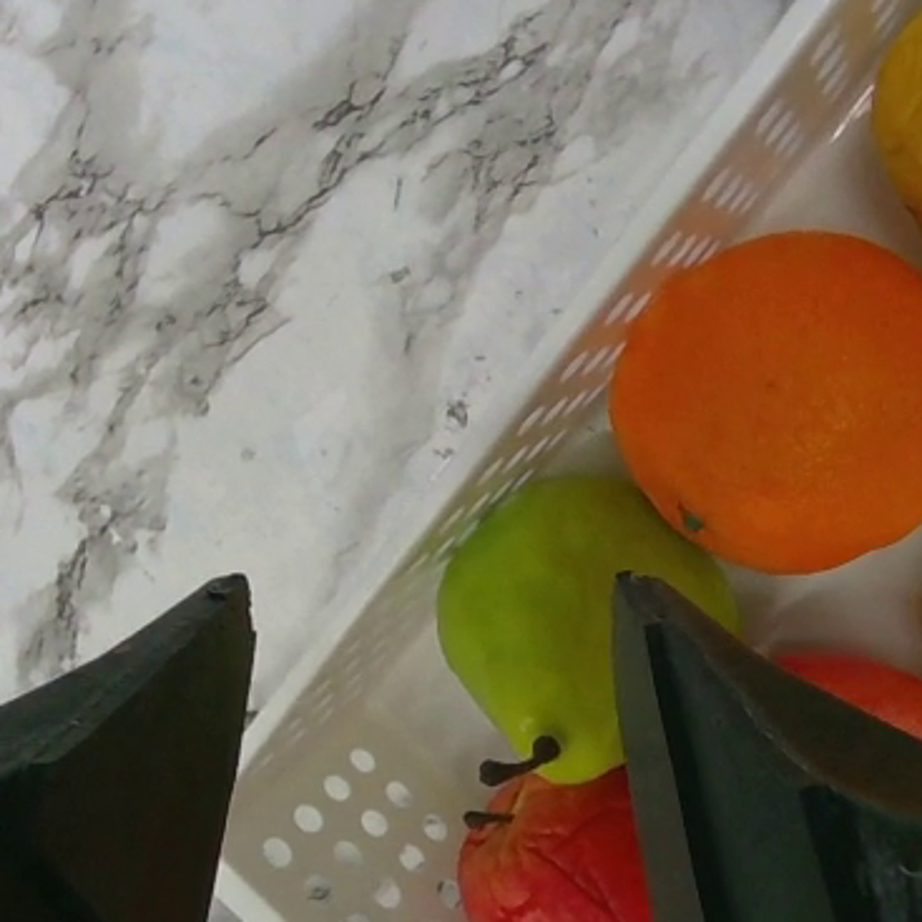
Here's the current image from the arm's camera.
Assuming camera axes x right, y up, z backward, what's the position vector of the red apple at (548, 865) with respect to the gripper fingertips, in cm?
Answer:
(2.4, -7.6, -9.3)
